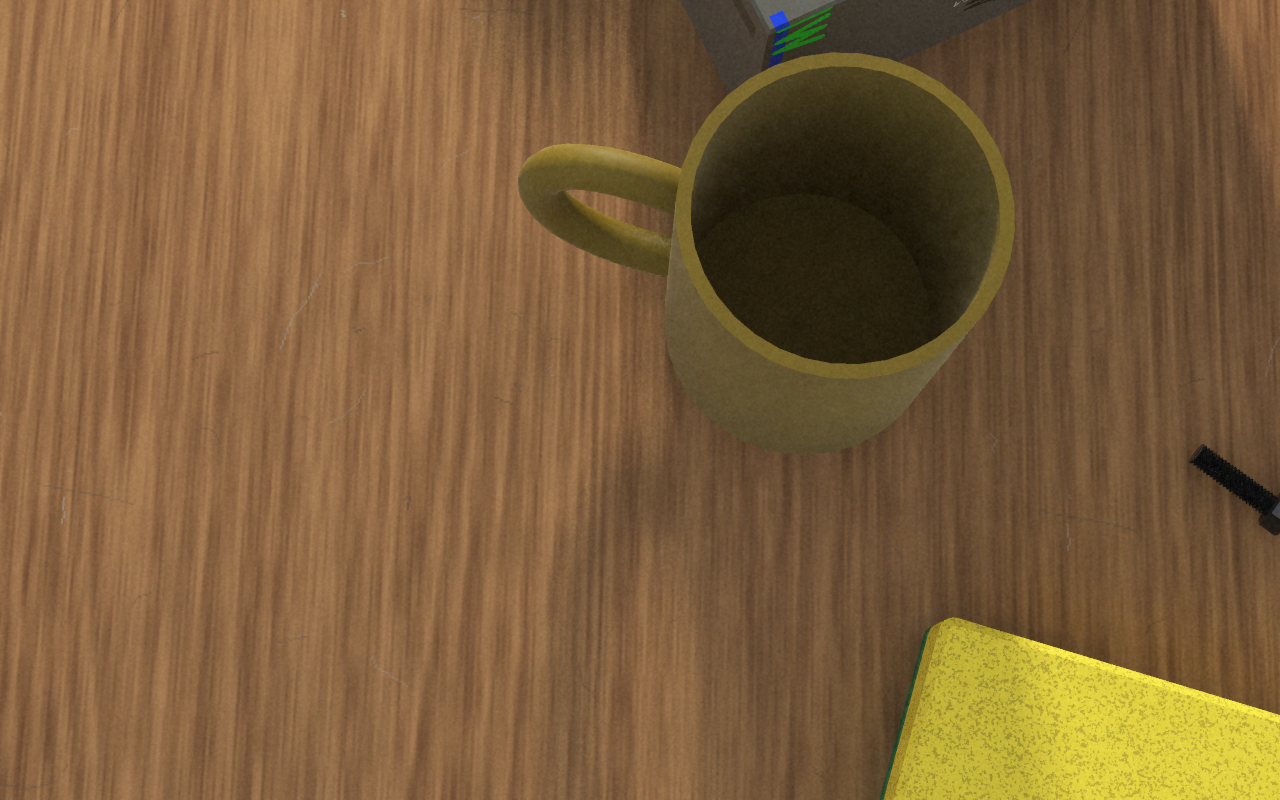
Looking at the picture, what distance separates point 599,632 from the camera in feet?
1.466

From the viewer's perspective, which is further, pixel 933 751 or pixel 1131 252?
pixel 1131 252

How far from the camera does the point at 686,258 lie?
372 millimetres

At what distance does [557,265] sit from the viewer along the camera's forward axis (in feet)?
1.525

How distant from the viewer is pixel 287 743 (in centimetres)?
44.1

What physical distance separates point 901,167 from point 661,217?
0.228 ft

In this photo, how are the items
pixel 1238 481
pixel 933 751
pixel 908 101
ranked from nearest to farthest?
pixel 908 101, pixel 933 751, pixel 1238 481

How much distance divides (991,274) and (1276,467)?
128 millimetres

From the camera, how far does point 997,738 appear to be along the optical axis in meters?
0.418

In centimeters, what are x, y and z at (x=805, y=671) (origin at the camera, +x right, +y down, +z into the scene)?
(4.0, 6.5, 44.6)

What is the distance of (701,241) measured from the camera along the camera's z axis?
1.516 feet

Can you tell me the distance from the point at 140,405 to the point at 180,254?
39 mm

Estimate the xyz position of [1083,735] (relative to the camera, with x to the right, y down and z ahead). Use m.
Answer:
(0.100, 0.076, 0.419)

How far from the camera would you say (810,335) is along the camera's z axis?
18.03 inches

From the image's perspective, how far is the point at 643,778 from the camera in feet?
1.444

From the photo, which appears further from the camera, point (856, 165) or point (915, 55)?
point (915, 55)

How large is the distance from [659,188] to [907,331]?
0.322 feet

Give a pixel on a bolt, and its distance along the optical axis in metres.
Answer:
[1240, 486], 0.449 metres
